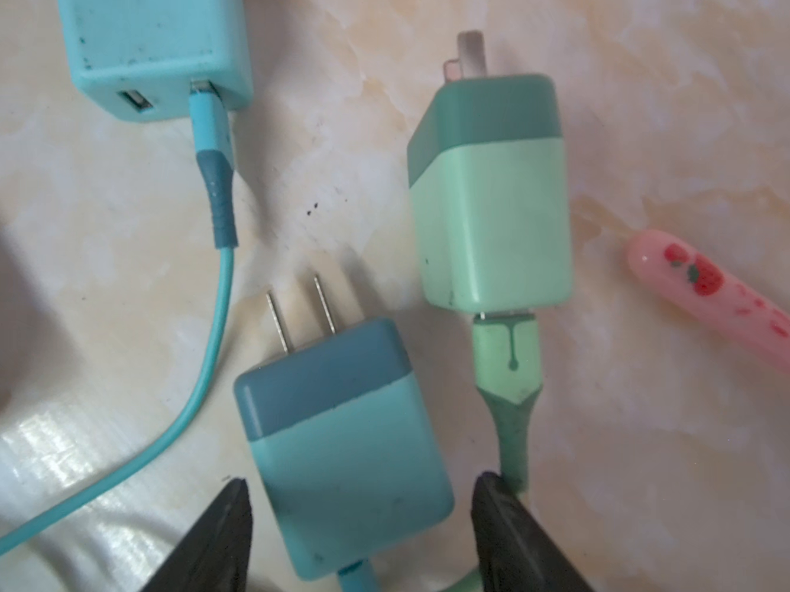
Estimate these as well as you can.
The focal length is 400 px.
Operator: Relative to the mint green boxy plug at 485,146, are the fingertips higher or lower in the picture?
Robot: Lower
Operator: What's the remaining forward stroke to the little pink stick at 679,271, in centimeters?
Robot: 3.9 cm
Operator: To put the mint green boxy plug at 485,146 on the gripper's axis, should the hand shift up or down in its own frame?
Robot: Up
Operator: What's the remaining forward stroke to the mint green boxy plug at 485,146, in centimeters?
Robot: 2.0 cm
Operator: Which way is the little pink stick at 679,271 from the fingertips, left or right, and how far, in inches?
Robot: 3.5 in to the right
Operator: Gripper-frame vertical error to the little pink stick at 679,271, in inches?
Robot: 1.5 in up
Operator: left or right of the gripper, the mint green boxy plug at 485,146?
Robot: Right
